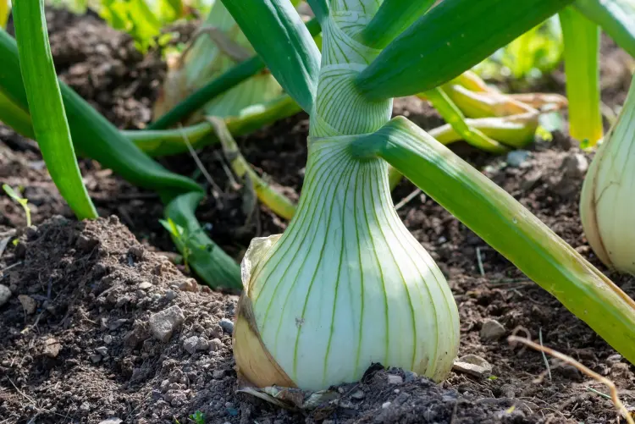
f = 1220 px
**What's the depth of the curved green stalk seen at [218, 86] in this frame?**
75.0 centimeters

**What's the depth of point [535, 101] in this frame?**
80.0 centimeters

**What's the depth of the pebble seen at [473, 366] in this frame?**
56.7 centimeters

